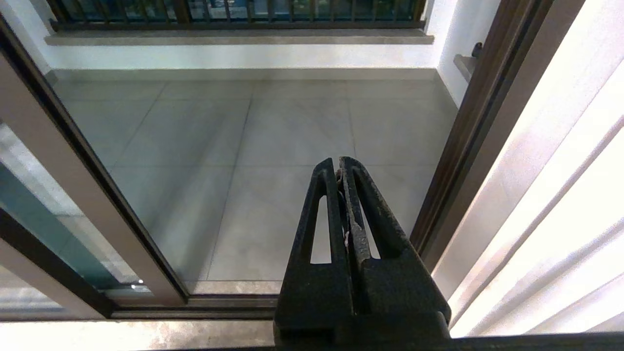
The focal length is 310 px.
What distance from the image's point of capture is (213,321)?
0.998 meters

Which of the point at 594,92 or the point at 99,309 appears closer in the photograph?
the point at 594,92

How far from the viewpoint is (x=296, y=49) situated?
6.412ft

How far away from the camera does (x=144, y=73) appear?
2.107 m

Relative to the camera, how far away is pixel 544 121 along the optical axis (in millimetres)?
398

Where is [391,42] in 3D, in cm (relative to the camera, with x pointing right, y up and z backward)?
(48.7, 83.6, -191.8)

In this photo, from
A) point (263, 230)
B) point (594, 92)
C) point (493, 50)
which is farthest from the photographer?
point (263, 230)

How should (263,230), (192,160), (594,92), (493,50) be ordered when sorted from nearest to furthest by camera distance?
1. (594,92)
2. (493,50)
3. (263,230)
4. (192,160)

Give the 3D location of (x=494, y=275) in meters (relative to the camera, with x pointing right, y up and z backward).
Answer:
(0.334, -0.178, -0.570)

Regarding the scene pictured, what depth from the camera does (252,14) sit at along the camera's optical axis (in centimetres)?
193.8

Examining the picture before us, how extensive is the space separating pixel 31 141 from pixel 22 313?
831 millimetres

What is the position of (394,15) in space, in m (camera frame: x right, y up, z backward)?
(0.510, 1.012, -1.933)

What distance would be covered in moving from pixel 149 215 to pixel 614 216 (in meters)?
1.431

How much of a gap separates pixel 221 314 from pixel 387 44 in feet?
5.706

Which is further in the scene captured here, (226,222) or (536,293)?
(226,222)

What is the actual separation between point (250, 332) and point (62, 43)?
2.120 m

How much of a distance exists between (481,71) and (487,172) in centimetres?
16.2

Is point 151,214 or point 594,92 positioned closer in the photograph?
point 594,92

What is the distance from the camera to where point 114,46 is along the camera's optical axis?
6.385ft

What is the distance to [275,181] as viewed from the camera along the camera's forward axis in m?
1.456

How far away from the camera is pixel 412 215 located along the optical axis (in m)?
1.317

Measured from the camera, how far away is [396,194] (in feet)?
4.593

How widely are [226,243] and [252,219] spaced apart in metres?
0.147
